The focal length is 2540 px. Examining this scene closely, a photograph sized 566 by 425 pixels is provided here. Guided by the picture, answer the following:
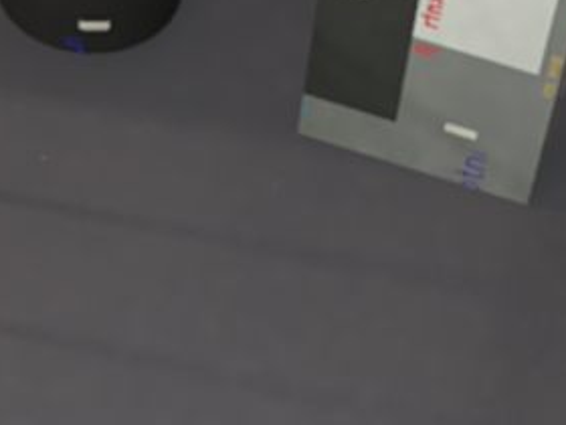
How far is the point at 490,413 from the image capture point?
32.80 inches

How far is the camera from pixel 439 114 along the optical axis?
2.840 feet

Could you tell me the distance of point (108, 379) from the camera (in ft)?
2.718

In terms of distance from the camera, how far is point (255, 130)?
89.7 centimetres
